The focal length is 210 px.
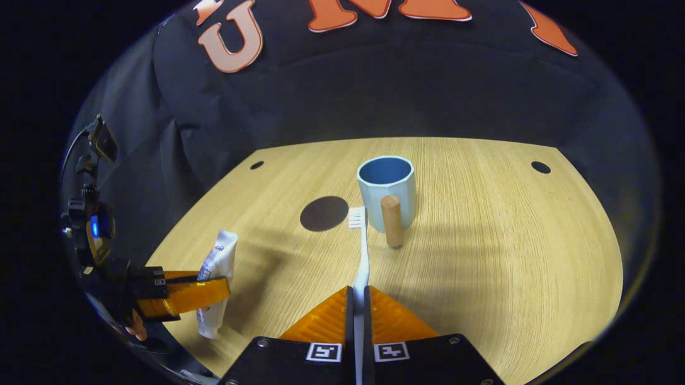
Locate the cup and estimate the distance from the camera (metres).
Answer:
(386, 188), 0.238 metres

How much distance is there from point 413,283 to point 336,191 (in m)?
0.271

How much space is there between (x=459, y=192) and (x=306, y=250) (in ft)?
0.971

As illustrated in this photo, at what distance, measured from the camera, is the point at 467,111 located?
402mm

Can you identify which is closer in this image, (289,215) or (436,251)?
(436,251)

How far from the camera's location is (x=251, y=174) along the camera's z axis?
647 mm

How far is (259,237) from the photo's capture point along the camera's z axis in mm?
366

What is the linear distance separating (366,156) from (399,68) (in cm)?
27.9

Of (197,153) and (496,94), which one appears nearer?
(496,94)

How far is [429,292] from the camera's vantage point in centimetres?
19.9

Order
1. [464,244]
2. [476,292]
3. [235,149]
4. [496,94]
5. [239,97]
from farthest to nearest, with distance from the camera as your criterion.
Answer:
[235,149] > [239,97] > [496,94] > [464,244] > [476,292]

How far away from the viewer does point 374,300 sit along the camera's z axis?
4.61 inches

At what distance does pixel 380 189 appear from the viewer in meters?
0.242

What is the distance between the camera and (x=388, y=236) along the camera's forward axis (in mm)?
250

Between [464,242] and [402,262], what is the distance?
0.318 ft

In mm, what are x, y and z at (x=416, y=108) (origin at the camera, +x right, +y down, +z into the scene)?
(188, -253, 459)

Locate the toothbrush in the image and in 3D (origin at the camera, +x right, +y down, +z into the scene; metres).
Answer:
(362,275), at (0.016, 0.076, 0.150)

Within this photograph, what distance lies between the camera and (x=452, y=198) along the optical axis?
1.061ft

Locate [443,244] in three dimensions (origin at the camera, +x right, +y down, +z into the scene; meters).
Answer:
(0.142, 0.083, 0.252)
